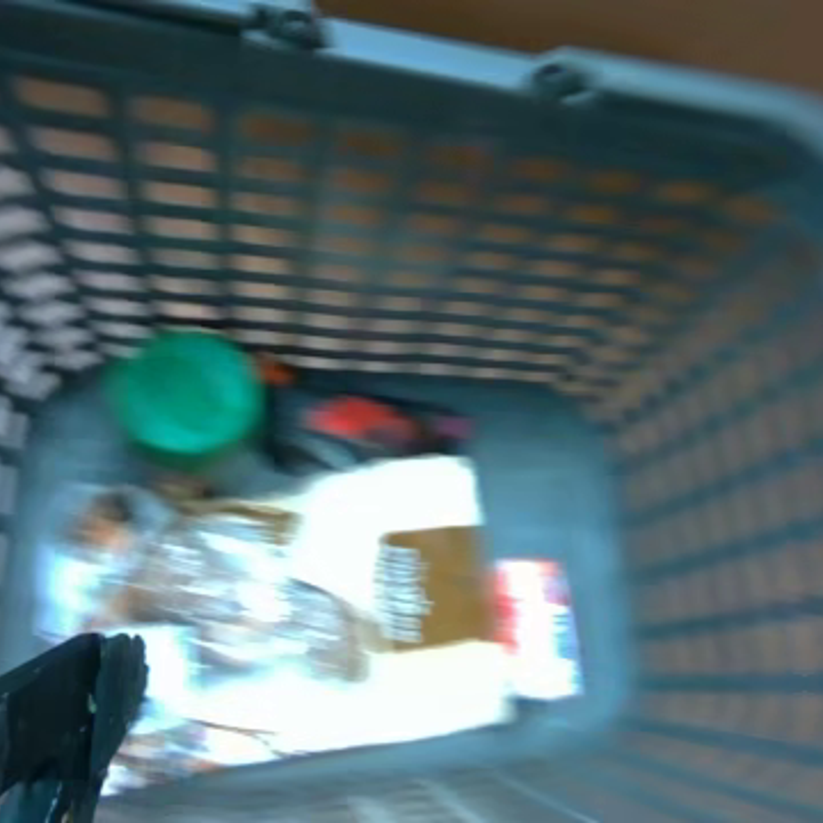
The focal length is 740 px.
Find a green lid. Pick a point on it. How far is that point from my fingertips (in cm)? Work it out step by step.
Where the fingertips would meet: pixel (488, 676), depth ≈ 9.5 cm
Green lid: pixel (186, 398), depth ≈ 35.9 cm
Forward = object depth − fingertip depth = 35.9 − 9.5 = 26.4 cm
Right of the fingertips ≈ -14.9 cm
Down from the fingertips ≈ -4.1 cm
Total distance = √(forward² + right² + down²) = √(26.4² + (-14.9)² + (-4.1)²) = 30.6 cm
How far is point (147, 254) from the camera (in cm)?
34.1
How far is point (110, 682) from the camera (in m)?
0.093
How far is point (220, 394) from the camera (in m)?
0.364
